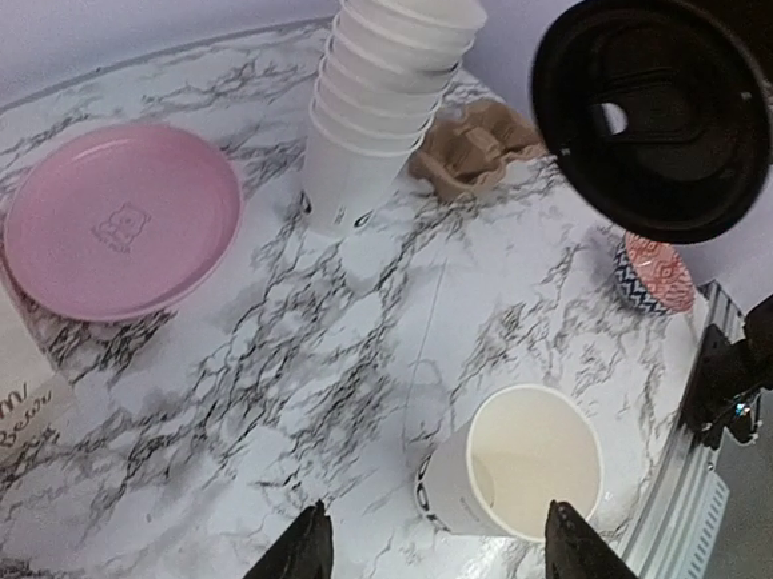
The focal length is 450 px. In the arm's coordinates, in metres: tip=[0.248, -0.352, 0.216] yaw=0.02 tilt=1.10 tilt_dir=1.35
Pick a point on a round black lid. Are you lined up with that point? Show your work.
Round black lid: at (649, 104)
Going straight down, the gripper lands at: (306, 550)
Offset right in the image ~ 0.052 m
Offset up in the image ~ 0.118 m
Image right, in the arm's axes = (cos(yaw), sin(yaw)) = (cos(0.02), sin(0.02)) = (1.000, 0.020)
Image up, in the arm's axes = (-sin(yaw), cos(yaw)) = (-0.020, 1.000)
Move = offset right * image right + offset up * image up = 0.052 * (1.000, 0.020) + 0.118 * (-0.020, 1.000) = (0.050, 0.119) m
Target = tip + move = (0.248, -0.352) + (0.050, 0.119) = (0.298, -0.233) m
Length of the move = sqrt(0.050**2 + 0.119**2) = 0.129 m
Lined up (within 0.02 m)? 0.129 >= 0.02, so no
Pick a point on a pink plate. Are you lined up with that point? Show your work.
Pink plate: at (124, 218)
Going straight down, the gripper lands at: (306, 550)
Offset right in the image ~ -0.185 m
Offset up in the image ~ 0.214 m
Image right, in the arm's axes = (cos(yaw), sin(yaw)) = (cos(0.02), sin(0.02)) = (1.000, 0.020)
Image up, in the arm's axes = (-sin(yaw), cos(yaw)) = (-0.020, 1.000)
Move = offset right * image right + offset up * image up = -0.185 * (1.000, 0.020) + 0.214 * (-0.020, 1.000) = (-0.189, 0.210) m
Target = tip + move = (0.248, -0.352) + (-0.189, 0.210) = (0.059, -0.142) m
Length of the move = sqrt((-0.189)**2 + 0.210**2) = 0.283 m
Lined up (within 0.02 m)? 0.283 >= 0.02, so no
